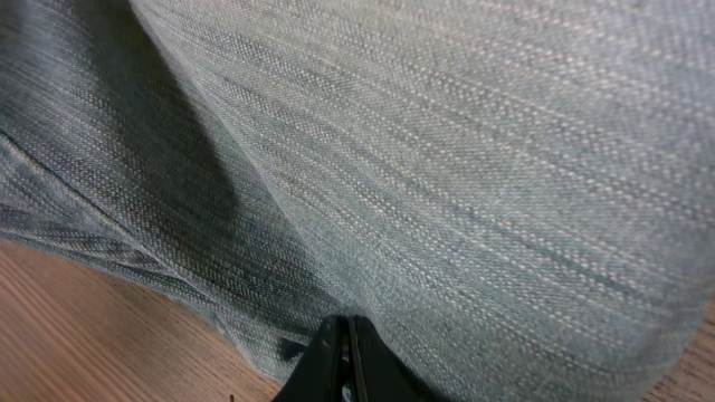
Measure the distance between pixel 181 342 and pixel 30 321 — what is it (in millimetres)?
116

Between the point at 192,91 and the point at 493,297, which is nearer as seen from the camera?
the point at 493,297

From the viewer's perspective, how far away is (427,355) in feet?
0.328

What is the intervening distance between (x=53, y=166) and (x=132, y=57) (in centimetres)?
6.4

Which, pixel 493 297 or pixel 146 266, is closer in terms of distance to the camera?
pixel 493 297

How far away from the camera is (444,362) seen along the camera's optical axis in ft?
0.323

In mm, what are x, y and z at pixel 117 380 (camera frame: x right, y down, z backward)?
(-112, 86, -170)

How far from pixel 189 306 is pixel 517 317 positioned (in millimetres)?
119

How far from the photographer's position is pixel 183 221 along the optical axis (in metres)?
0.137

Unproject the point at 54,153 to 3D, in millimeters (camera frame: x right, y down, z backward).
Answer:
(-133, -20, -159)

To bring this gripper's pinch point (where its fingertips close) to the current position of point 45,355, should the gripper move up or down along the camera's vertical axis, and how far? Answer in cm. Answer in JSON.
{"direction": "down", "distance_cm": 5.0}

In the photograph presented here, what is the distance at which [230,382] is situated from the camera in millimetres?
140

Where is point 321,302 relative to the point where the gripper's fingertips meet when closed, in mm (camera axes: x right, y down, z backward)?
(-11, -1, -24)

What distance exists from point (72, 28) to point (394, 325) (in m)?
0.170

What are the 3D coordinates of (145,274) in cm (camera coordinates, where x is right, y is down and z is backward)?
(-8.7, 3.1, -15.0)

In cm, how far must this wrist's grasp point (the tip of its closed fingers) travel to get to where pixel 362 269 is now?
2.1

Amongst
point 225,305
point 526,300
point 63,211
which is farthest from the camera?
point 63,211

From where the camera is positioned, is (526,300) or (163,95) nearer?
(526,300)

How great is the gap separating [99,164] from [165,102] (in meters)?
0.038

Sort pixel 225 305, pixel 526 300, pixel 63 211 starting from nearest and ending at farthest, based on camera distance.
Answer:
pixel 526 300
pixel 225 305
pixel 63 211

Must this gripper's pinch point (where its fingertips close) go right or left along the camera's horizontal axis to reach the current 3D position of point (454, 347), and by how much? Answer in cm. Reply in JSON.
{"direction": "right", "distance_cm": 2.7}

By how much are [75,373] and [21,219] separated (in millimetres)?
83

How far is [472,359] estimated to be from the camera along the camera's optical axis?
0.096m

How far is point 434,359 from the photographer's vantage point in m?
0.099

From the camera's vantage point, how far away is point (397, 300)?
105 mm

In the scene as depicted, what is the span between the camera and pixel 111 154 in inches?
5.68

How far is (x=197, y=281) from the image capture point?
133mm
